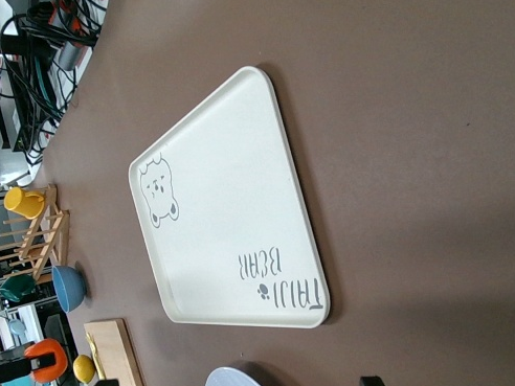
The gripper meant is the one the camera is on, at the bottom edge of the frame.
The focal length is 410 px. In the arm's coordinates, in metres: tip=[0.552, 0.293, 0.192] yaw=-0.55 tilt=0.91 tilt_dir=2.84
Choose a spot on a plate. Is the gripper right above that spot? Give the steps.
Plate: at (218, 198)
Where the gripper would land: (465, 265)
Offset right in the image ~ -0.299 m
Offset up in the image ~ 0.001 m
Image right, in the arm's axes = (cos(yaw), sin(yaw)) = (cos(-0.55), sin(-0.55)) = (0.853, -0.523)
Image up, in the arm's axes = (-sin(yaw), cos(yaw)) = (0.523, 0.853)
Move = offset right * image right + offset up * image up = -0.299 * (0.853, -0.523) + 0.001 * (0.523, 0.853) = (-0.255, 0.157) m
Target = tip + move = (0.552, 0.293) + (-0.255, 0.157) = (0.297, 0.450) m
Distance to move = sqrt((-0.255)**2 + 0.157**2) = 0.299 m
Lined up (within 0.02 m)? 0.299 >= 0.02, so no
